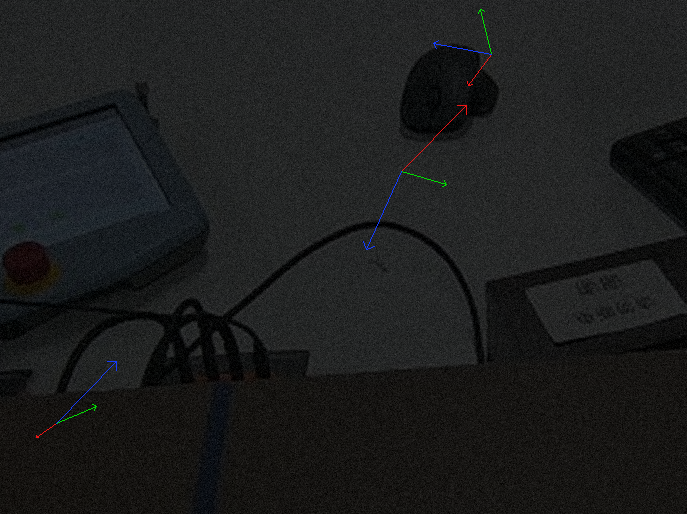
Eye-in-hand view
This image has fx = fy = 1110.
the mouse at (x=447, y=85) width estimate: 7.8 cm
